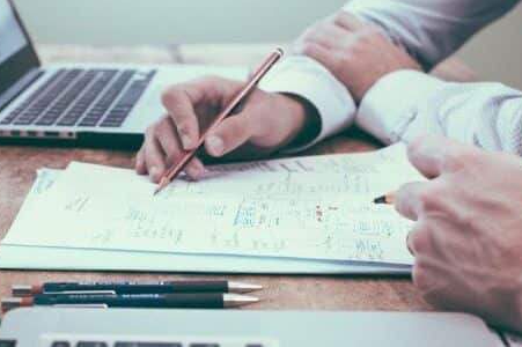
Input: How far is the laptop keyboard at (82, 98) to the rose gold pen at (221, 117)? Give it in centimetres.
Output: Close to 17.5cm.
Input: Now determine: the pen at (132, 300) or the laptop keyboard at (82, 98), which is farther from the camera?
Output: The laptop keyboard lies farther out.
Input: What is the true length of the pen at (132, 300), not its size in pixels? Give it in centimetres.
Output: I make the pen at (132, 300) about 13.6cm.
